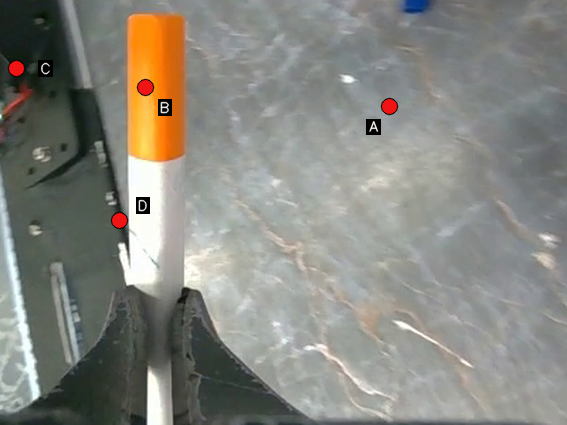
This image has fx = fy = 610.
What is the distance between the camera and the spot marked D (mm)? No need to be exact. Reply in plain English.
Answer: The spot marked D lies at roughly 368mm from the camera.
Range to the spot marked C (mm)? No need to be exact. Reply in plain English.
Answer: Seen from the camera, the spot marked C lies at a depth of 389mm.
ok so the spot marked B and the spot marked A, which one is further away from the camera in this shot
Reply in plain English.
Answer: Between the spot marked A and the spot marked B, the one that lies farther from the camera is the spot marked A.
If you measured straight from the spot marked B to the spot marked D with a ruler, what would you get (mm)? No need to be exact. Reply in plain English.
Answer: In the real scene, the spot marked B and the spot marked D are separated by 255mm, point to point.
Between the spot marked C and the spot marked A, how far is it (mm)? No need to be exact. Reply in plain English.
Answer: From the spot marked A to the spot marked C it is 255mm.
